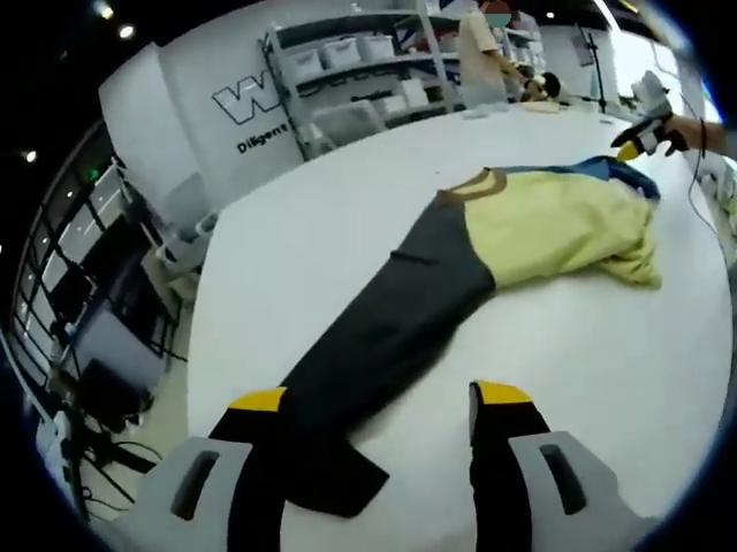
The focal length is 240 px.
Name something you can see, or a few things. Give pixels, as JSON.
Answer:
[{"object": "white table", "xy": [645, 345]}]

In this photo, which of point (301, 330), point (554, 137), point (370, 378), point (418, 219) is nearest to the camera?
point (370, 378)

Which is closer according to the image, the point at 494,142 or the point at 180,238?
the point at 494,142

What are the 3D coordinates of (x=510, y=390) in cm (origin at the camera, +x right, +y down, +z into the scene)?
(6.1, 5.1, 8.8)

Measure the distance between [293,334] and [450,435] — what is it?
171 millimetres

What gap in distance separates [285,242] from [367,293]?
0.21m

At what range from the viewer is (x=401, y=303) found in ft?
0.69

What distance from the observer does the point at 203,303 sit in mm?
327

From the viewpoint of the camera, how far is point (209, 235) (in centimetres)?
135.6

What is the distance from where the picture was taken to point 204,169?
1761 millimetres

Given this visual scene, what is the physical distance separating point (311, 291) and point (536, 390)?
239mm

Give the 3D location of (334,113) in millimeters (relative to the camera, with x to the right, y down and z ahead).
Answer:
(-201, -828, 1041)

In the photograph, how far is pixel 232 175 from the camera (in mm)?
1956

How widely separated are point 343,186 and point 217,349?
0.39 meters

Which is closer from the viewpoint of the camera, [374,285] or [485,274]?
[485,274]

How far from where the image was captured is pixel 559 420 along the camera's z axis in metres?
0.10

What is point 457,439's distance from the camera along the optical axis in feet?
0.40

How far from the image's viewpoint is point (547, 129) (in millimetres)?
551
